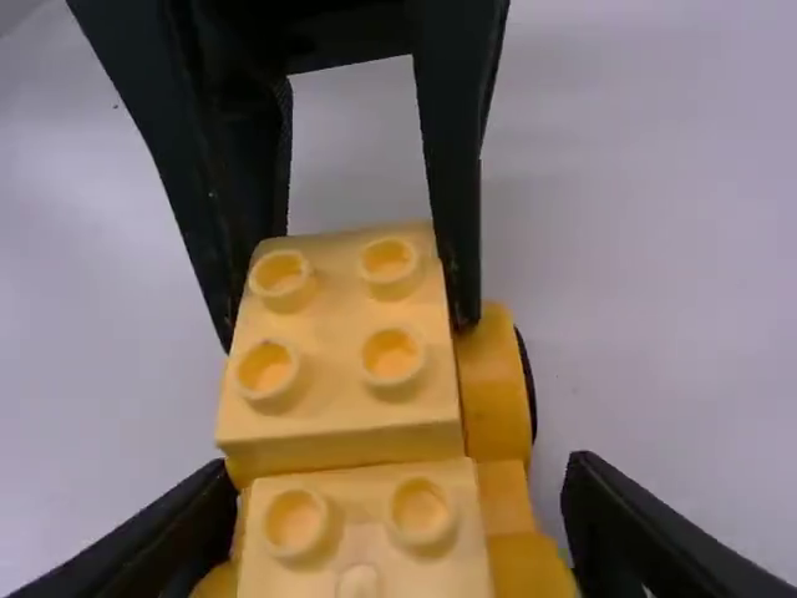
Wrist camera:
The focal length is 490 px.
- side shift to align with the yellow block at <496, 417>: right 15 mm
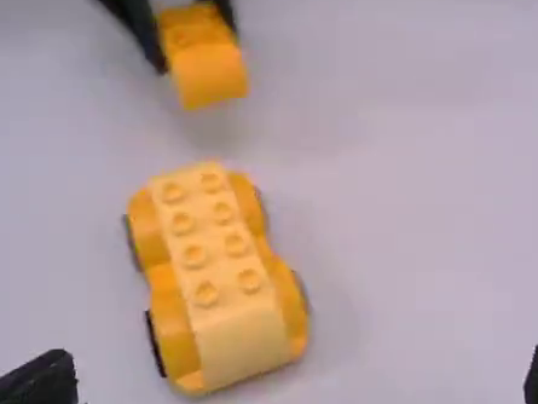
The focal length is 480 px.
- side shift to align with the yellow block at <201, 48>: left 46 mm
